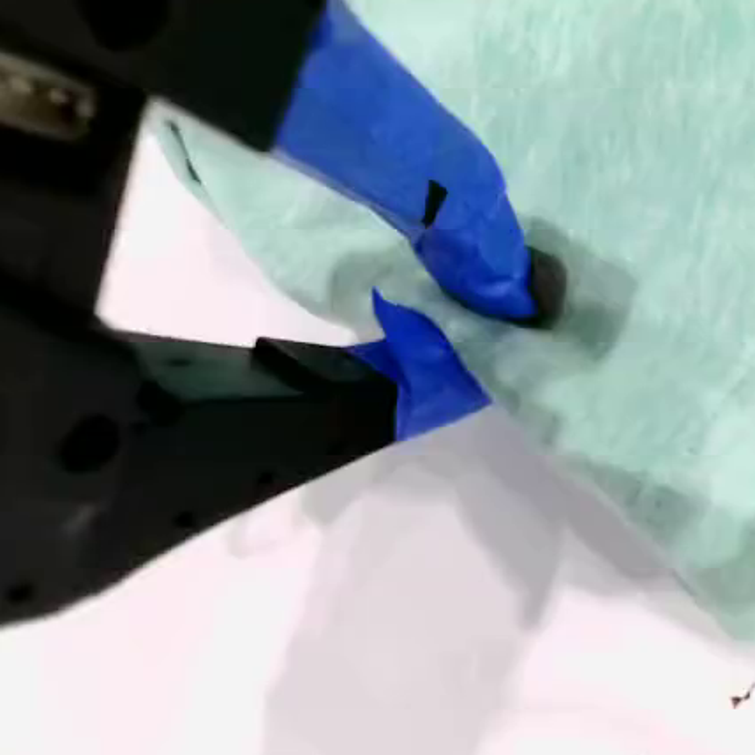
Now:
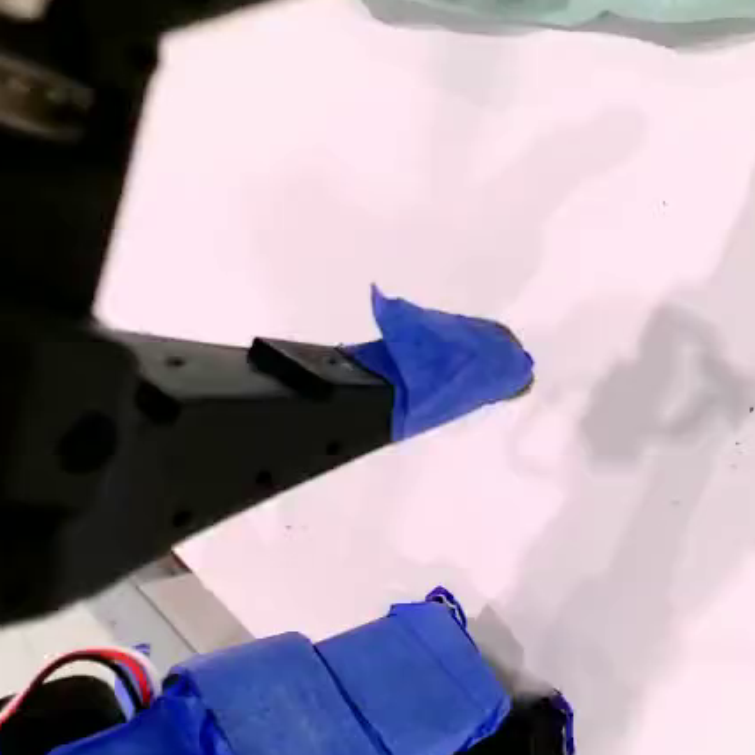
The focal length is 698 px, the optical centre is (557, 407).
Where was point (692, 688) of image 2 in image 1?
out of view
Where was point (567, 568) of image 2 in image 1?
out of view
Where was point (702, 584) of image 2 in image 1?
out of view
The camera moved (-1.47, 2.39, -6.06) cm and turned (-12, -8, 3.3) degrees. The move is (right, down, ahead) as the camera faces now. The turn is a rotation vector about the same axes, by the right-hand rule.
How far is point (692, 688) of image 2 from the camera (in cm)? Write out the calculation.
Match in image 1: out of view, so can't triangulate
Estimated depth ≈ 16.0 cm
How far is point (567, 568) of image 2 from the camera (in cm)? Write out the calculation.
Match in image 1: out of view, so can't triangulate
Estimated depth ≈ 18.1 cm
